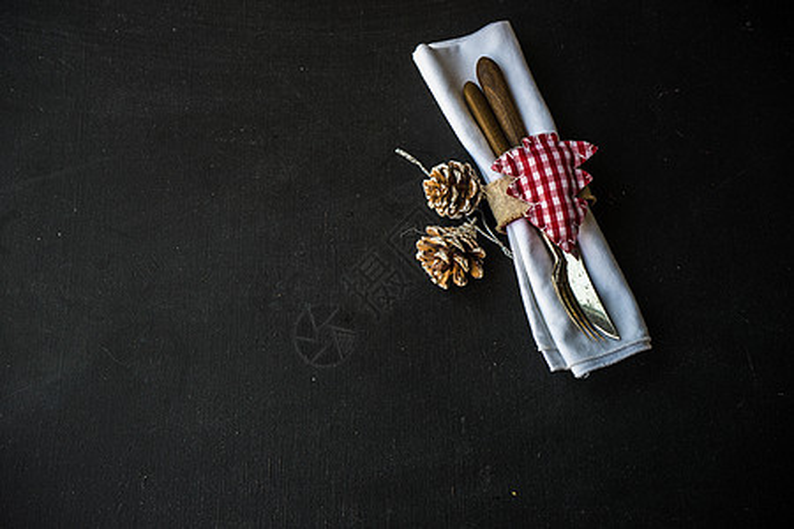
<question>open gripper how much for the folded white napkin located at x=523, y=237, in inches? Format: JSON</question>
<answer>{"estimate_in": 2.8}</answer>
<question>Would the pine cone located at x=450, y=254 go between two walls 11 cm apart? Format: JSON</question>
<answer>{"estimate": true}</answer>
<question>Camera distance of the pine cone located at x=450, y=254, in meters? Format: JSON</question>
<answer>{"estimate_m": 0.651}</answer>
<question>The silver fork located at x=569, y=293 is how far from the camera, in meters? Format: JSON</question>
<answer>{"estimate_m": 0.651}</answer>
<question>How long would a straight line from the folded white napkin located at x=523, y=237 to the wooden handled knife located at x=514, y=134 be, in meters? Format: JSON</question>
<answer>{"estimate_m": 0.077}</answer>
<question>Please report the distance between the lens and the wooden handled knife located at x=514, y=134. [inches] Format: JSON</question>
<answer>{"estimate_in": 26.5}</answer>
